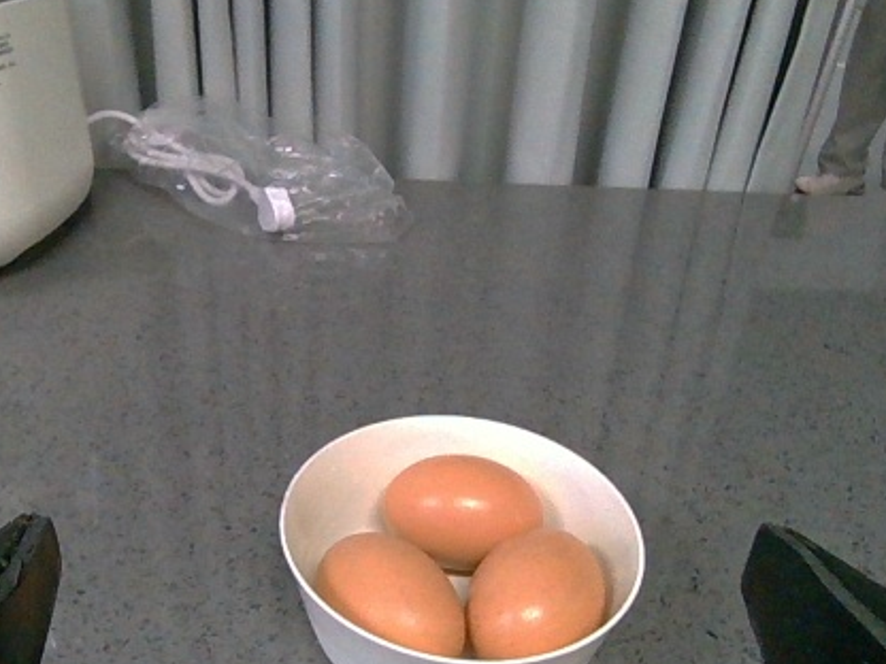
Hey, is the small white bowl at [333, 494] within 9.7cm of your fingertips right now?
no

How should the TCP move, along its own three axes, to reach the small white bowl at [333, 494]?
0.3cm to the left, 12.8cm down, 16.7cm forward

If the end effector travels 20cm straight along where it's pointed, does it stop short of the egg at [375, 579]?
no

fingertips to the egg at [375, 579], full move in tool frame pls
0.9cm to the right, 12.3cm down, 11.9cm forward

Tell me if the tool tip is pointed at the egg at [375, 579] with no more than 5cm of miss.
no

